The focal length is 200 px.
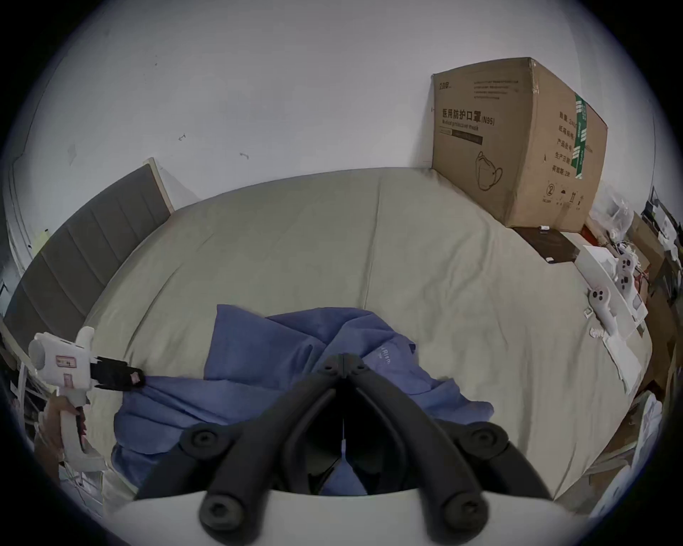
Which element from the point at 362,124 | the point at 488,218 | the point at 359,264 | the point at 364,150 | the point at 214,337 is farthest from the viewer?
the point at 364,150

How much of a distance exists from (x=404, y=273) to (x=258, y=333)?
0.257 m

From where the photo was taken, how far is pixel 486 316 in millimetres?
255

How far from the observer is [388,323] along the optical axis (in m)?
0.272

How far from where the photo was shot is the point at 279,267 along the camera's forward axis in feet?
1.260

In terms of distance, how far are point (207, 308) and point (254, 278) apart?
110 mm

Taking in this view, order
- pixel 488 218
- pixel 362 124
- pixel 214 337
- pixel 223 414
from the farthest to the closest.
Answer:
1. pixel 362 124
2. pixel 488 218
3. pixel 214 337
4. pixel 223 414

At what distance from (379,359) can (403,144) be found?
0.973m

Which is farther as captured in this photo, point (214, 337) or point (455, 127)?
point (455, 127)

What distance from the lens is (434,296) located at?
0.297 m

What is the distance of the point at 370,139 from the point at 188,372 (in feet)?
3.383

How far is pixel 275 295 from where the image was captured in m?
0.330

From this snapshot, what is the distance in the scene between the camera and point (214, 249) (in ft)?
1.560

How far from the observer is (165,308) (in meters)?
0.330

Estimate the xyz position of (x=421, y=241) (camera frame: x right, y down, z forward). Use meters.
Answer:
(0.171, -0.068, 0.405)

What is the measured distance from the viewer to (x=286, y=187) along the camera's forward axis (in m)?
0.774

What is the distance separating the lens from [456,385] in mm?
191

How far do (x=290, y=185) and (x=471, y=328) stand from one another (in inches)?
31.99

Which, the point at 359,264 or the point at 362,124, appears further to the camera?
the point at 362,124

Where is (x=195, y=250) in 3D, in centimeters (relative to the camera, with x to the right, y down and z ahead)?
(-42.4, -6.6, 48.7)

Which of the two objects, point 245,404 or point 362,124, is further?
point 362,124

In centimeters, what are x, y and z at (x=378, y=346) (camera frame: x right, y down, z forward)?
(4.2, 8.2, 21.7)

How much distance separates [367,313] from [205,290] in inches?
12.99
